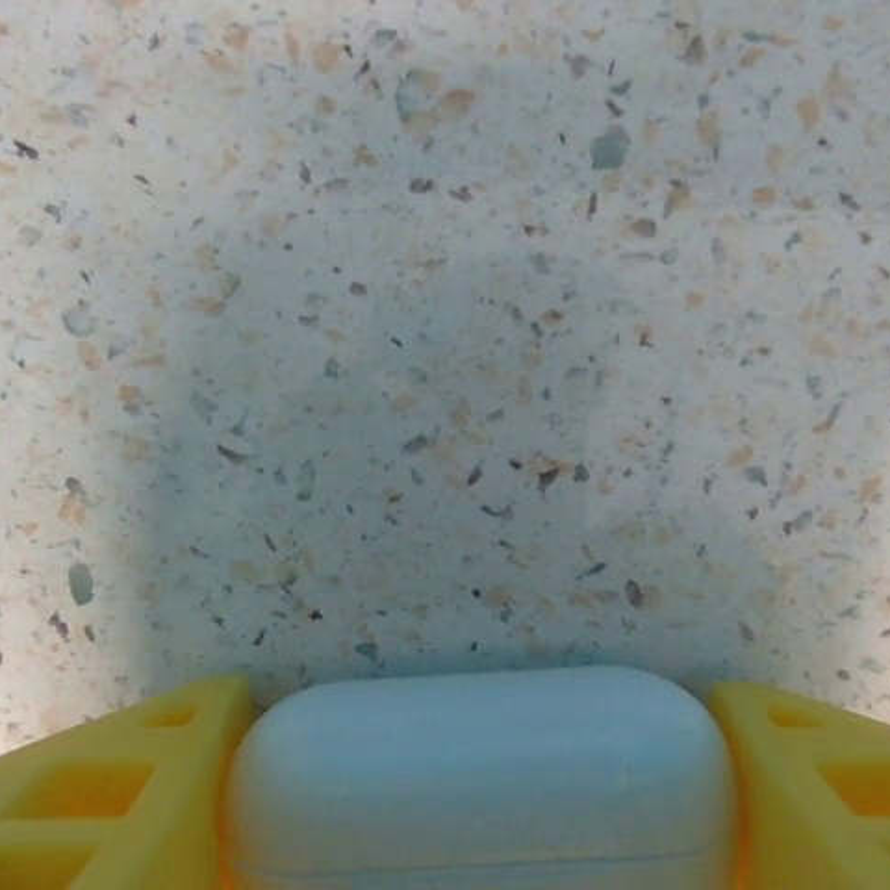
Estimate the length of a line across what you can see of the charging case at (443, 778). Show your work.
Physical size ≈ 5.2 cm
Opposite edges: (234, 778), (731, 778)
Apparent size = 731 - 234 = 497 px
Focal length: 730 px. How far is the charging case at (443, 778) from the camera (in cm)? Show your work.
Depth = focal length × physical size / apparent size = 730 × 5.2 / 497 = 7.6 cm
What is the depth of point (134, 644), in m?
0.095
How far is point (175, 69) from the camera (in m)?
0.084
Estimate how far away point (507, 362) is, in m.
0.089
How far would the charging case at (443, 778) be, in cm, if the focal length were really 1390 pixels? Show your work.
Depth = focal length × physical size / apparent size = 1390 × 5.2 / 497 = 14.5 cm
